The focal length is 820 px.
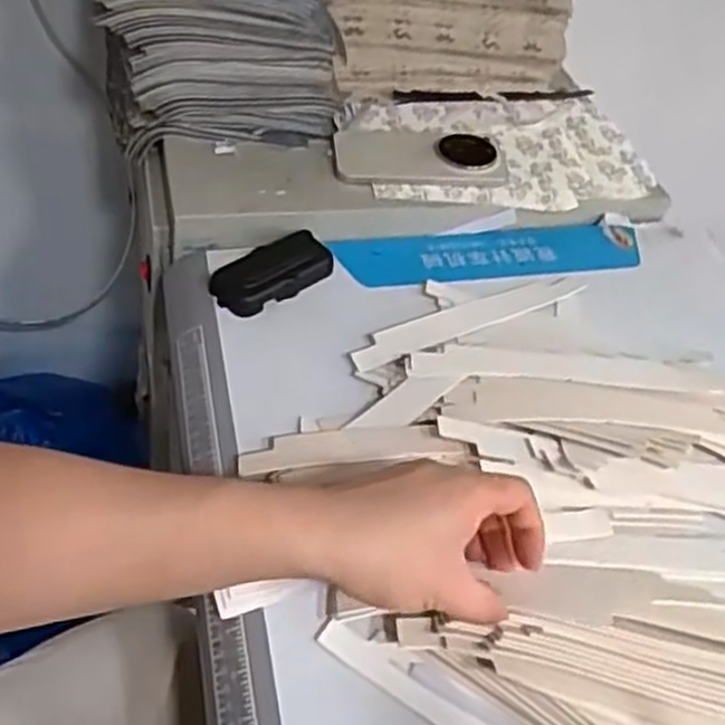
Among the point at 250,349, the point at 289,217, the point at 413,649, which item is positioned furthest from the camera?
the point at 289,217

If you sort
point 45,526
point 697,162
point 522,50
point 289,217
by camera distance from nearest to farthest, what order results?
point 45,526
point 289,217
point 522,50
point 697,162

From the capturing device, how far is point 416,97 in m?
0.863

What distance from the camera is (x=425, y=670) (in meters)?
0.500

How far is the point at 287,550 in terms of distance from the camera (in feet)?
1.366

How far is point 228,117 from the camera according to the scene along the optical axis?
2.432ft

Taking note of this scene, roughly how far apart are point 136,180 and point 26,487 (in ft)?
2.344

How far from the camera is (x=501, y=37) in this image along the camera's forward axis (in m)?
0.816

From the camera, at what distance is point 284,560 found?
0.419 metres

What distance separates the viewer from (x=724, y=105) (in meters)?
1.341

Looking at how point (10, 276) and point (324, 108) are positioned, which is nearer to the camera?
point (324, 108)

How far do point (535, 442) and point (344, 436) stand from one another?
13.1cm

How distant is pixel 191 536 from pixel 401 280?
374 mm

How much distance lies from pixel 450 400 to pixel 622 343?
0.565 feet

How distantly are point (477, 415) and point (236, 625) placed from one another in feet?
0.722

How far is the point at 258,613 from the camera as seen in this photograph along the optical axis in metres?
0.508

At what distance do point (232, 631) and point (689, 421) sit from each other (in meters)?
0.359

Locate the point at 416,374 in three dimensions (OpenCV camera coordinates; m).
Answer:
(0.039, 0.008, 0.621)

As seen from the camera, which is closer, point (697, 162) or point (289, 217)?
point (289, 217)

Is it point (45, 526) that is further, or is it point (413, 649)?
point (413, 649)

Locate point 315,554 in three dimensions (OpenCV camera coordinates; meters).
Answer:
(-0.024, 0.095, 0.420)

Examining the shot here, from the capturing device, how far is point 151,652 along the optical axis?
1.996 ft

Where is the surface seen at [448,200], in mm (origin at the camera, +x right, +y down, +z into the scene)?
(79, -149, 754)
